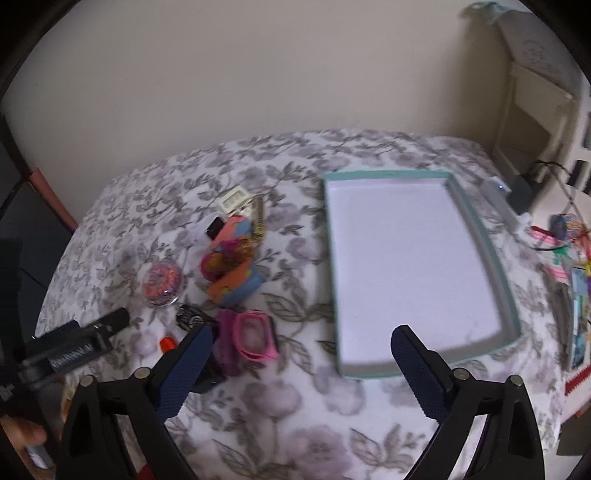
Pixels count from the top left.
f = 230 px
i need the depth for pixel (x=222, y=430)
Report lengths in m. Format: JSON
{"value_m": 0.202}
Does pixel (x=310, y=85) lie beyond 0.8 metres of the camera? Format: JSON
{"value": false}
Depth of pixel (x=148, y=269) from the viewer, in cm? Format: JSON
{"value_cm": 33.6}
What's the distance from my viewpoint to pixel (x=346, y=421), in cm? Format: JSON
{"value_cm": 19.2}
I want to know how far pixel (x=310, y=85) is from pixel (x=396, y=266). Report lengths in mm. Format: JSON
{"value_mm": 438}
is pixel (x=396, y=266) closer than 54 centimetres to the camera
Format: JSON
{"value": true}
